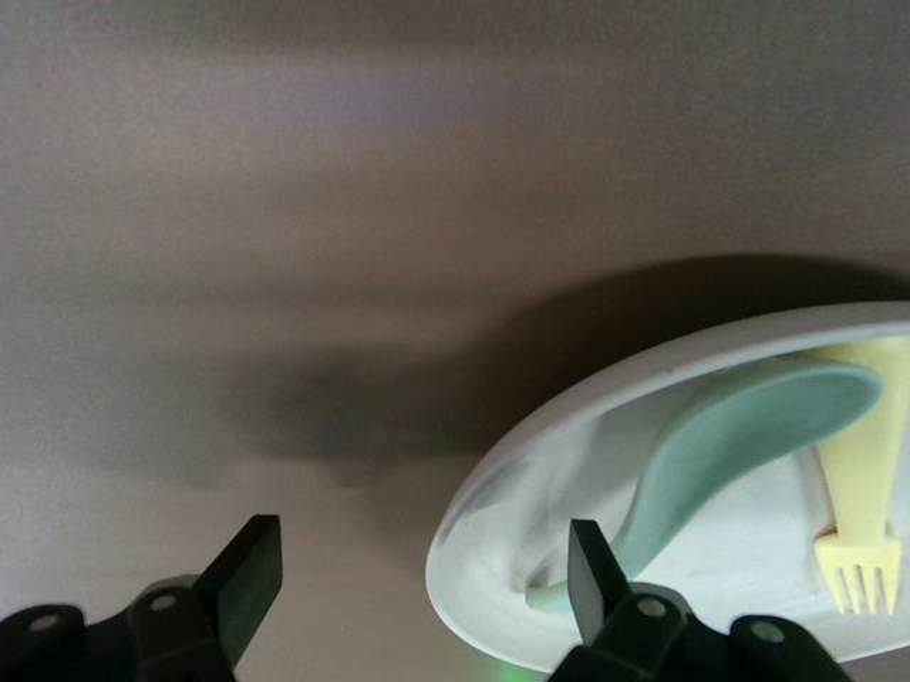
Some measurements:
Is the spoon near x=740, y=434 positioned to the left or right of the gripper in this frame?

Right, no doubt.

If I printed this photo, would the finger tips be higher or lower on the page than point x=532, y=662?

In the photo, the finger tips appear higher than point x=532, y=662.

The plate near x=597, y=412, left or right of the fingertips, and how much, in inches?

Estimate: 1.5in to the right.

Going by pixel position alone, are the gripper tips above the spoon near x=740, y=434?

No.

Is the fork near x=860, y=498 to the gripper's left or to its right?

Easy: right.

